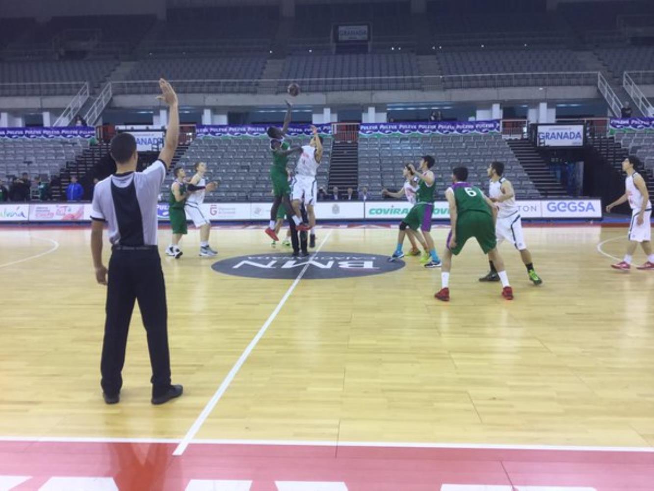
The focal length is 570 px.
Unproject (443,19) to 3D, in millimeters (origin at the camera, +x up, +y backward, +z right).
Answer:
(16016, -40219, 8243)

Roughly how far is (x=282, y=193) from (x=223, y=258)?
1864 millimetres

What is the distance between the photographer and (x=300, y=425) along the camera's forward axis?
3.63 m

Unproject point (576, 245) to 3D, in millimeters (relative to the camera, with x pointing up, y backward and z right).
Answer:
(6, -13445, 5918)

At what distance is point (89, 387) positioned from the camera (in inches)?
174

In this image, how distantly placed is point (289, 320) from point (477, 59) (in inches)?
1280

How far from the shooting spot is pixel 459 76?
106 ft

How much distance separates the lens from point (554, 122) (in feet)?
86.8

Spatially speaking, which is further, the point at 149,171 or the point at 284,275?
the point at 284,275

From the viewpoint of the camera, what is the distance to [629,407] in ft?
12.8

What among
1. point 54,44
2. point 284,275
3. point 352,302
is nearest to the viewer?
point 352,302

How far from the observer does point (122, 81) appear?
1313 inches

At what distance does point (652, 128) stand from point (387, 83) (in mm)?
13857

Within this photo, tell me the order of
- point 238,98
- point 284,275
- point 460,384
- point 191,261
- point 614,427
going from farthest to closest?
1. point 238,98
2. point 191,261
3. point 284,275
4. point 460,384
5. point 614,427

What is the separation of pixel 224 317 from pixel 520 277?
16.7 ft

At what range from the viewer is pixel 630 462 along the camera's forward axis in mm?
3125

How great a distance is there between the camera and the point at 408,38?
127 feet

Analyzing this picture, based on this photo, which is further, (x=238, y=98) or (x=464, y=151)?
(x=238, y=98)

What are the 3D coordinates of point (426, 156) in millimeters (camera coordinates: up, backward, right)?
(1546, -9906, 1739)

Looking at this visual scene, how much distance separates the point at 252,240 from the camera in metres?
14.9

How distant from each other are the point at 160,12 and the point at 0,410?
43312 mm

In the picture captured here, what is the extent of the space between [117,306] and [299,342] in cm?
201

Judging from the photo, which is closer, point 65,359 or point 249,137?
point 65,359
